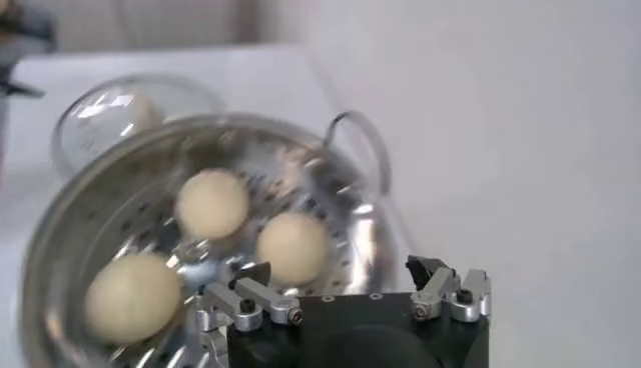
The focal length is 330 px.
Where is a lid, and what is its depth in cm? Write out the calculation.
Pixel: (138, 101)
Opposite edges: (52, 144), (197, 83)
Size in pixels = √((197 - 52)² + (144 - 83)²) = 157 px
Real size ≈ 27.0 cm
Depth = focal length · real size / size in pixels = 330 · 27.0 / 157 = 56.8 cm
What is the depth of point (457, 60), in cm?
41.2
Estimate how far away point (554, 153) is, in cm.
32.4
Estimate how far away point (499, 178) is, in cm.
39.0
